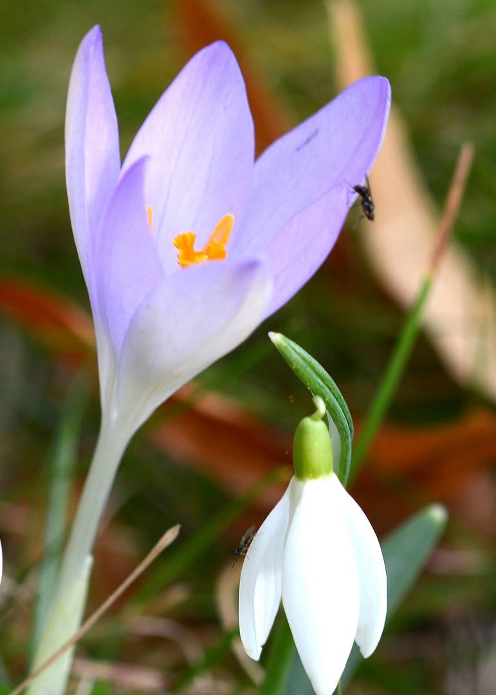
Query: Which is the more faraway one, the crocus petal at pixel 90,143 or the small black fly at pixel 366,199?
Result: The small black fly
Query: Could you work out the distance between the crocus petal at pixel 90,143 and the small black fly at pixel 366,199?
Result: 3.9 centimetres
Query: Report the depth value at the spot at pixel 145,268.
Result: 13.4 centimetres
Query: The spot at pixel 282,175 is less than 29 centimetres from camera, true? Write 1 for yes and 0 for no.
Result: 1
